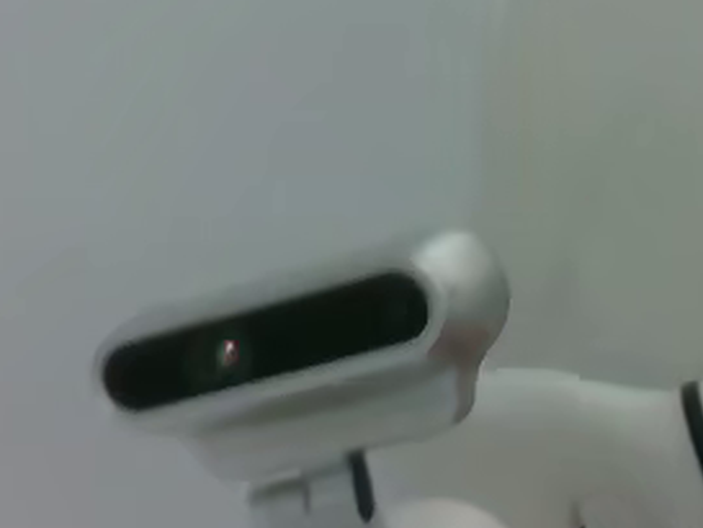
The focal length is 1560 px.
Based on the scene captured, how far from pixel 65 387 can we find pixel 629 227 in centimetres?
120.8

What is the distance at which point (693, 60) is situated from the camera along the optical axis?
1.88m

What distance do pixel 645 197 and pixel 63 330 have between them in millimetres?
1221

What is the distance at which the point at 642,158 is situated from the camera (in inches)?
73.91

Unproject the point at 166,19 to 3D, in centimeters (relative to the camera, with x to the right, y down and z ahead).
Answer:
(-9.0, -11.9, 75.8)

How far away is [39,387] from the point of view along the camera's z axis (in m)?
0.76

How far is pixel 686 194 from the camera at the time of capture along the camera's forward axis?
73.91 inches

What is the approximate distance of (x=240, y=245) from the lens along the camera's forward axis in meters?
0.76

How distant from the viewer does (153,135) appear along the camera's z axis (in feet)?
2.49

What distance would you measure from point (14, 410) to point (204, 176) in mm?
145

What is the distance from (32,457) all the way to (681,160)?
126.3cm

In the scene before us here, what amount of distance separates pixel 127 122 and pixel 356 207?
0.12m

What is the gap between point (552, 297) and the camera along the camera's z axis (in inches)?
73.07

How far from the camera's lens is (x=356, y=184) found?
2.455 ft

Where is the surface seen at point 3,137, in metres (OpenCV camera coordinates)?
(-0.169, -0.062, 0.766)

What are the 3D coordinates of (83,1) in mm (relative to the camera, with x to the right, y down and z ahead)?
(-130, -128, 763)

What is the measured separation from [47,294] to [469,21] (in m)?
0.24

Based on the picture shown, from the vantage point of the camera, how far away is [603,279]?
1.86m
